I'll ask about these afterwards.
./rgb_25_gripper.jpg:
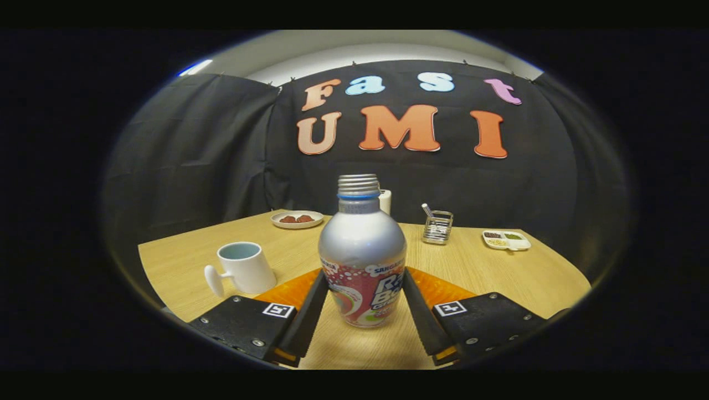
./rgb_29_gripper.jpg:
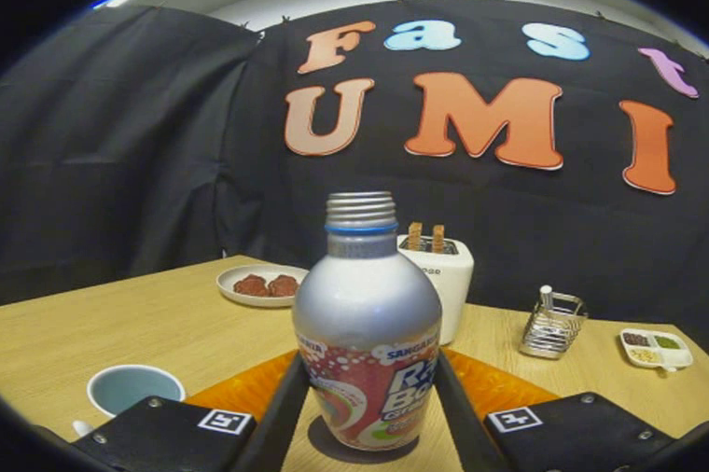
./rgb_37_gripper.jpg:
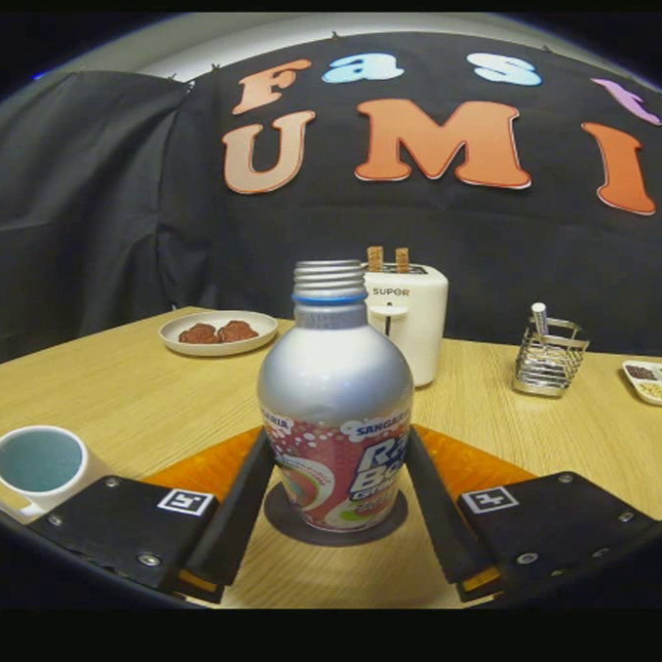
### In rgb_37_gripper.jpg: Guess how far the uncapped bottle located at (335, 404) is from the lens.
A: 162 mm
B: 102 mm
B

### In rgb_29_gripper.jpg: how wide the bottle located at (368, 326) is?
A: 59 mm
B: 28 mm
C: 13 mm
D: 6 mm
A

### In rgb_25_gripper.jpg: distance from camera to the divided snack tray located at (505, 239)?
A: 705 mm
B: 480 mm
B

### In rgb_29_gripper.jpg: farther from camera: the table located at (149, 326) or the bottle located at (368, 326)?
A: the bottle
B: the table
B

